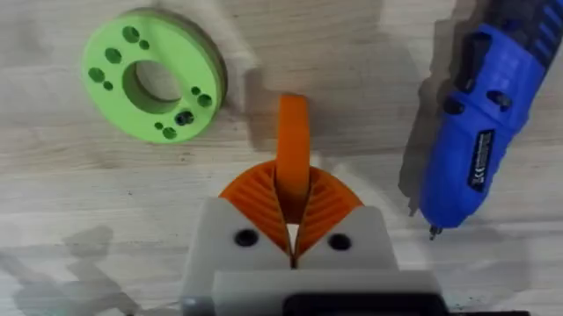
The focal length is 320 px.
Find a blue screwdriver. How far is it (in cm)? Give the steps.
Position in the image: (511, 47)
Opposite edges: (447, 98), (520, 129)
Size in pixels = √((520 − 447)² + (129 − 98)²) = 79 px
Real size ≈ 4.8 cm
Distance from the camera = focal length × real size / size in pixels = 320 × 4.8 / 79 = 19.4 cm
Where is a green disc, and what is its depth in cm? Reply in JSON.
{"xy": [145, 36], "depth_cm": 19.1}
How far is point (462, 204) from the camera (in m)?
0.23
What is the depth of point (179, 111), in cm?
22.0
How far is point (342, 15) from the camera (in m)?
0.20
